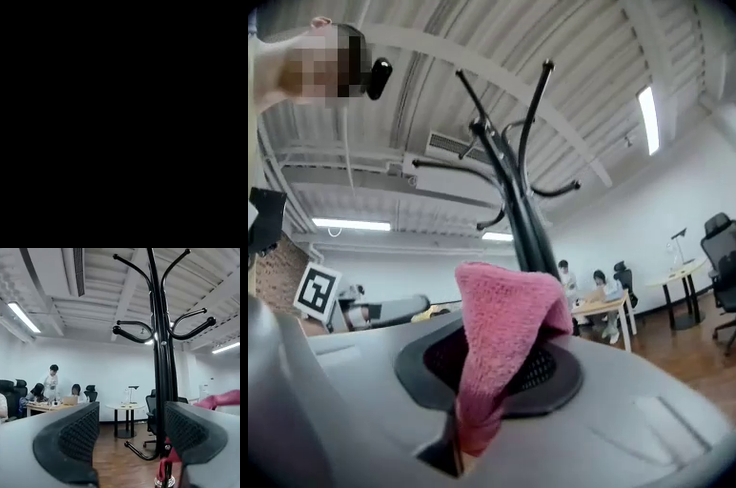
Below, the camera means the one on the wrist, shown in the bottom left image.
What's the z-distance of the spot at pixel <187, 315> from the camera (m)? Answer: 0.29 metres
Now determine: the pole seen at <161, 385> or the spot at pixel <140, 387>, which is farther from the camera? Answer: the spot at pixel <140, 387>
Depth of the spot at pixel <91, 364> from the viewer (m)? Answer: 3.32 metres
